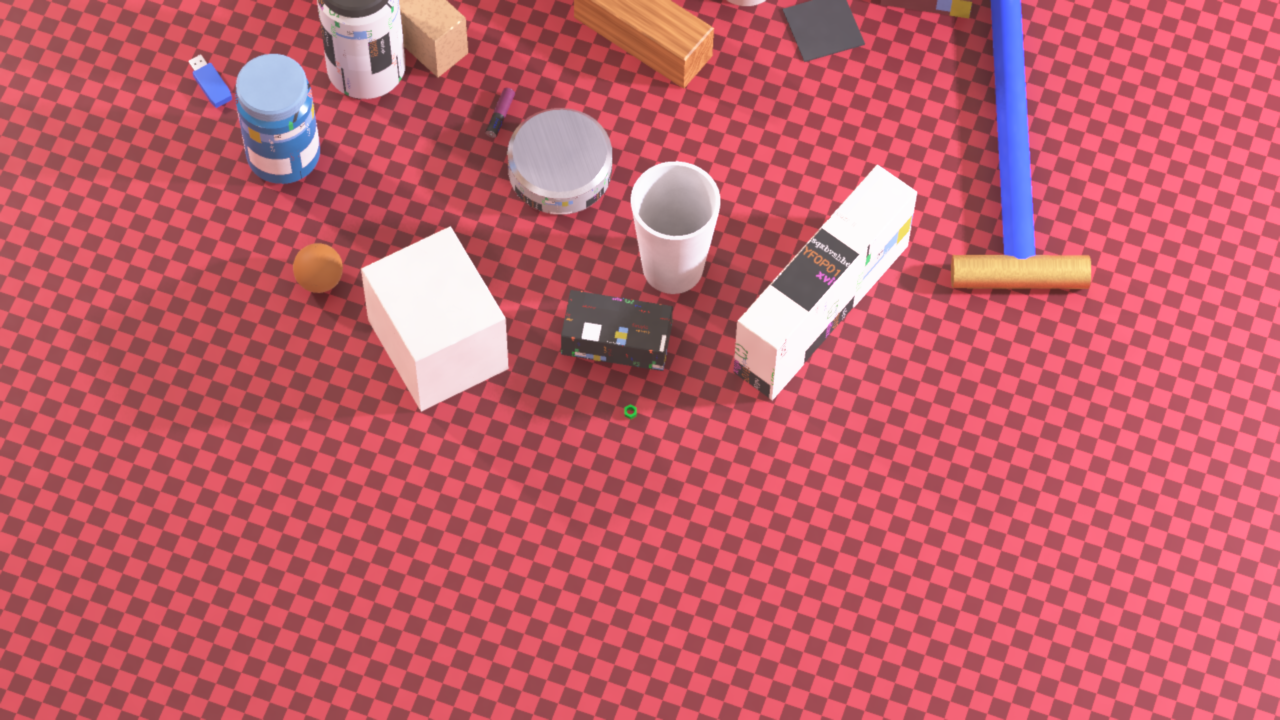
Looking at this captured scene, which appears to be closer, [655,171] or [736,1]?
[655,171]

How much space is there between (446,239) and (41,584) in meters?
0.41

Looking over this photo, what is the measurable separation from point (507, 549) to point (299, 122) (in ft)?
1.25

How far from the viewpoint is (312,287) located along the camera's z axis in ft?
8.75

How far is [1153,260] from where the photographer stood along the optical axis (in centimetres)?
271.0

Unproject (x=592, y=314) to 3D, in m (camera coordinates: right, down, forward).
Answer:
(-0.038, -0.036, 2.645)

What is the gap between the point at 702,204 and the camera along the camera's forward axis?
264.5 cm

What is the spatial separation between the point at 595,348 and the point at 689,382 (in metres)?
0.08

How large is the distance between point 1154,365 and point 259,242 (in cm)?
72.9

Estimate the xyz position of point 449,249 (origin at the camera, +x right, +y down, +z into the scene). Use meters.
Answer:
(-0.149, -0.086, 2.607)

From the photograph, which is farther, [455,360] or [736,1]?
[736,1]

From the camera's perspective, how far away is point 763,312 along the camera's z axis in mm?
2583

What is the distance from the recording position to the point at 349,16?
265.5cm

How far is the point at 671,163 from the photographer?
2618 mm

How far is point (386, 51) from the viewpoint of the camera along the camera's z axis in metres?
2.71

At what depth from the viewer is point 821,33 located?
9.187 feet

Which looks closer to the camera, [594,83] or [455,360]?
[455,360]
